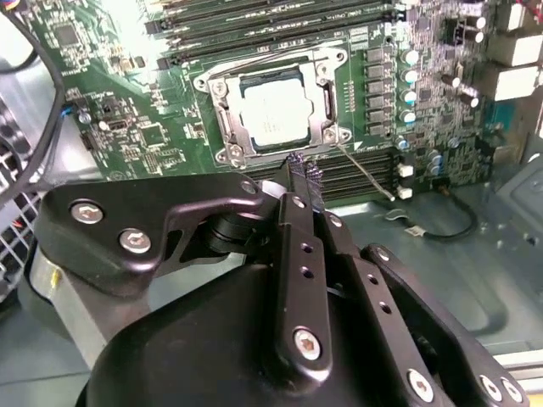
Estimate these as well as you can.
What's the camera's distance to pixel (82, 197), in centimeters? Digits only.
7.4
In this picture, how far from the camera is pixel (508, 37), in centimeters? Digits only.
19.9
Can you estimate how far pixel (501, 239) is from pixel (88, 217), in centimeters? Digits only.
24.2
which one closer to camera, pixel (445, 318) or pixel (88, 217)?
pixel (88, 217)
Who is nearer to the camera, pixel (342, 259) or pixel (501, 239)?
pixel (342, 259)
